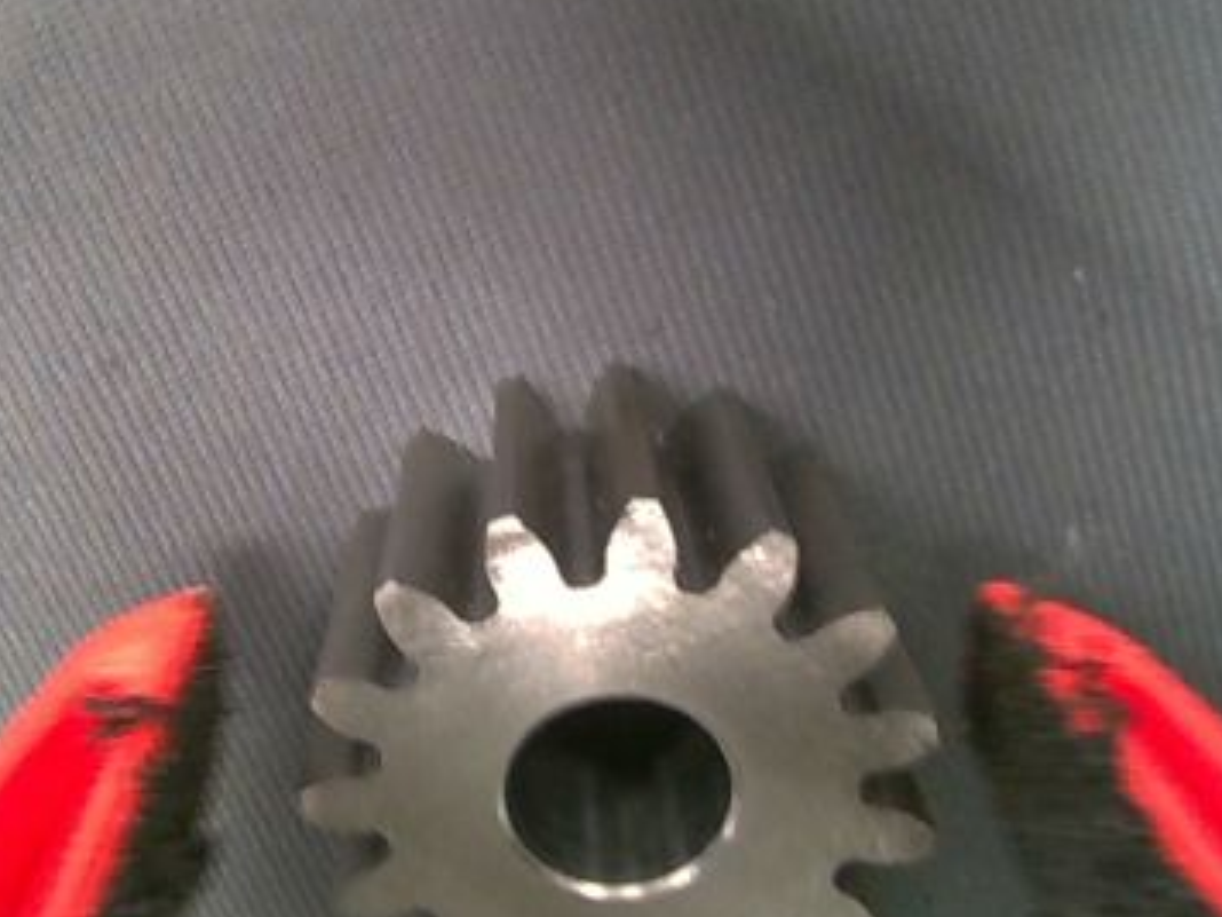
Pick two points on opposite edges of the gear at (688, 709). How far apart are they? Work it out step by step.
Real span ~ 3.9 cm
Edges: (316, 679), (935, 730)
Apparent span = sqrt((935 - 316)**2 + (730 - 679)**2) = 621 px
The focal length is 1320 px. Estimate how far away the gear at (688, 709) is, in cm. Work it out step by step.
Distance = focal length * real span / apparent span = 1320 * 3.9 / 621 = 8.3 cm
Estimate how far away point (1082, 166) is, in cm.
9.4
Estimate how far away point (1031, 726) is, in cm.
8.2
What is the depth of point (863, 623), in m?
0.080
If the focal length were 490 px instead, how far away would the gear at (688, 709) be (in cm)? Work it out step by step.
Distance = focal length * real span / apparent span = 490 * 3.9 / 621 = 3.1 cm
